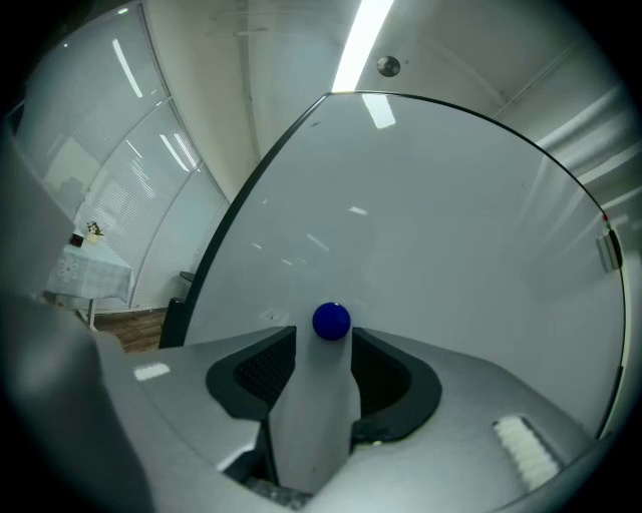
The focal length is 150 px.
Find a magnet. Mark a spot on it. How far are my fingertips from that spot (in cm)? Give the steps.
Where the fingertips would meet: pixel (313, 324), depth ≈ 10.7 cm
Magnet: pixel (331, 321), depth ≈ 11.1 cm
Ahead = object depth − fingertip depth = 11.1 − 10.7 = 0.4 cm
Right of the fingertips ≈ 1.4 cm
Down from the fingertips ≈ -0.1 cm
Total distance = √(ahead² + right² + down²) = √(0.4² + 1.4² + (-0.1)²) = 1.5 cm
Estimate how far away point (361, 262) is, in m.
0.129
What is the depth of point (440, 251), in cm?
11.7
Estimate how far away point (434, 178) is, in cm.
14.4
